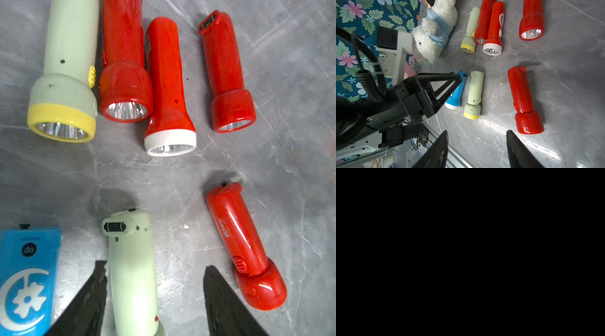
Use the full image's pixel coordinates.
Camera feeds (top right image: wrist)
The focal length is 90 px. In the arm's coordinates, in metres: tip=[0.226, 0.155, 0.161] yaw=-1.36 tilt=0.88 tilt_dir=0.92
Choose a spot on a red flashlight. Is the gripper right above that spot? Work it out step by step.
Red flashlight: at (523, 99)
Where the gripper would land: (513, 117)
Gap right in the image ≈ 0.022 m
Gap up in the image ≈ 0.034 m
Image right, in the arm's axes = (cos(yaw), sin(yaw)) = (cos(-1.36), sin(-1.36)) = (0.209, -0.978)
Image up, in the arm's axes = (-sin(yaw), cos(yaw)) = (0.978, 0.209)
Move = gap right * image right + gap up * image up = 0.022 * (0.209, -0.978) + 0.034 * (0.978, 0.209) = (0.038, -0.014) m
Goal = tip + move = (0.226, 0.155) + (0.038, -0.014) = (0.264, 0.141) m
Distance to move = sqrt(0.038^2 + (-0.014)^2) = 0.040 m
Lined up (within 0.02 m)? 0.040 >= 0.02, so no
